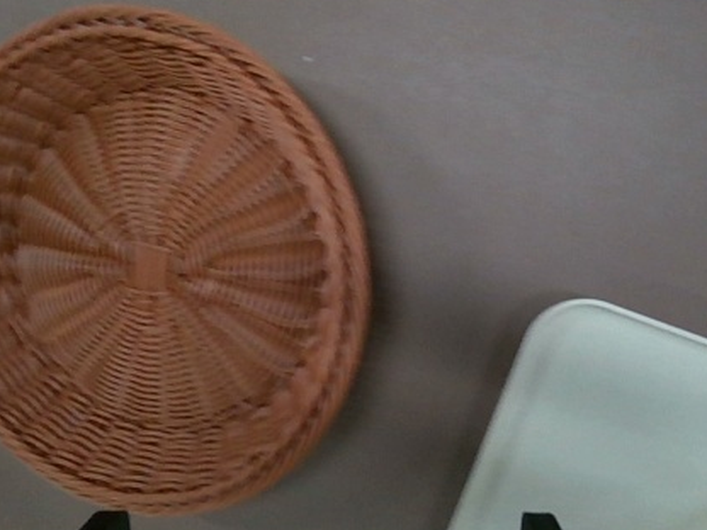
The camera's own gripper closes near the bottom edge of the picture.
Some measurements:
**what's the forward distance to the tray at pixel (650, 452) from the fingertips along the gripper's pointing direction**
207 mm in the pointing direction.

**From the fingertips, how far forward (along the gripper axis) is the basket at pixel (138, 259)?**
Around 266 mm to go.

**The basket: how far above or below the gripper axis, as the wrist camera sees it?**
Nudge it 41 mm up.

**Need the left-right offset of the tray wrt the fingertips.**
Approximately 169 mm to the right.

**Is the basket to the gripper's left or to its right?**
Hmm, left.

